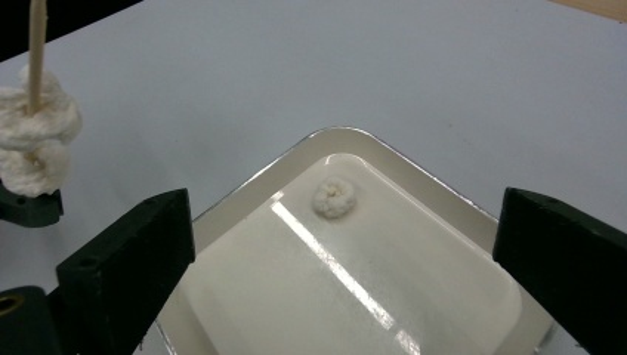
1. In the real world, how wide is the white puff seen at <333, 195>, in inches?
0.8 in
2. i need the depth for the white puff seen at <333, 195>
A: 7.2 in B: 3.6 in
A
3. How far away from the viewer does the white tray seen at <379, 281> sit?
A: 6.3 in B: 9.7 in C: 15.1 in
A
